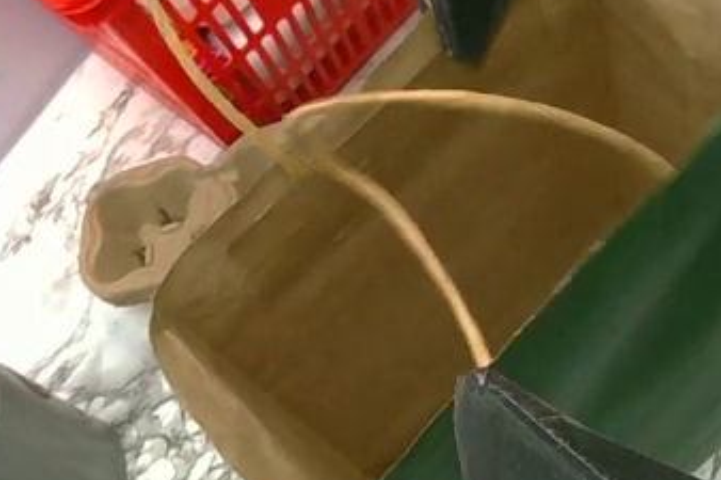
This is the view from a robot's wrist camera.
Is the paper bag at [638, 304] to the gripper's left or to its right?
Answer:
right
Along the tool's pointing axis, how far past the tip is the paper bag at [638, 304] (cm)? Number only.
Answer:
8.4
